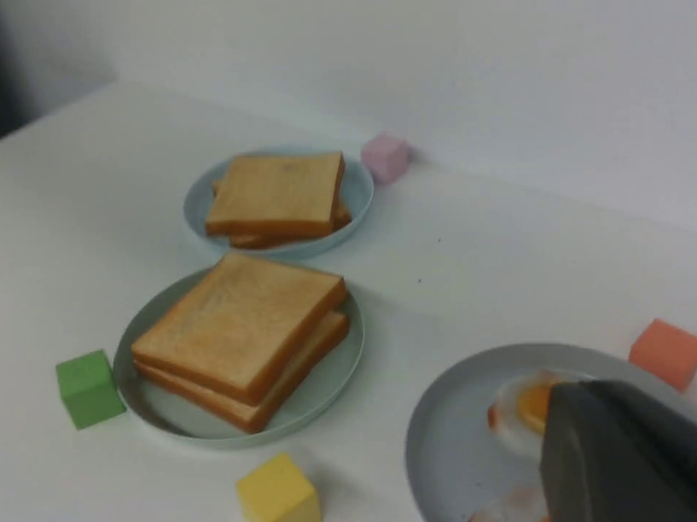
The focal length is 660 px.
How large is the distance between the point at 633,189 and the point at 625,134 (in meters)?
0.054

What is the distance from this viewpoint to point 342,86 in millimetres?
705

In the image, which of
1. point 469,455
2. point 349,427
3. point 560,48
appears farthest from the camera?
point 560,48

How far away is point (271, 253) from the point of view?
57.9 cm

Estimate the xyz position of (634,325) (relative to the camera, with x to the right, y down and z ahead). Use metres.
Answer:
(0.213, 0.048, 0.498)

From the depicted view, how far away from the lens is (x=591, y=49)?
53.4cm

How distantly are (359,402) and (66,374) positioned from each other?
0.206 m

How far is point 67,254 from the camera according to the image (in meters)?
0.626

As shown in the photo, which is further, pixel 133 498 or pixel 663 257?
pixel 663 257

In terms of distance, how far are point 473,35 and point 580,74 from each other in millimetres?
98

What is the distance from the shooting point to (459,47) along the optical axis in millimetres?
599

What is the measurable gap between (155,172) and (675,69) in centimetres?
51.5

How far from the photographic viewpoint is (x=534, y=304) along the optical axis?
523mm

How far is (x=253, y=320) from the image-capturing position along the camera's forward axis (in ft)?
1.525

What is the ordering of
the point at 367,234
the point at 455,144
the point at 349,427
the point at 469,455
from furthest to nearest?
the point at 455,144 > the point at 367,234 > the point at 349,427 > the point at 469,455

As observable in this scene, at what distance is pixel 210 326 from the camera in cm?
47.2

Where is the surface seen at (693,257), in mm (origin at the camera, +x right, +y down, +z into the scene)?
(282, -3, 550)

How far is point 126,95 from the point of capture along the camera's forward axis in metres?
0.901

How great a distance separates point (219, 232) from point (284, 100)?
241 millimetres

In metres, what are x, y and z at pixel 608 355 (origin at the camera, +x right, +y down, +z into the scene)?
(0.175, 0.064, 0.448)

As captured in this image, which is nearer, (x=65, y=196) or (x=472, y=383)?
(x=472, y=383)

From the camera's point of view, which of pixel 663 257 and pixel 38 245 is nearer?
pixel 663 257

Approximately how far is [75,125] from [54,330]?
1.281 ft
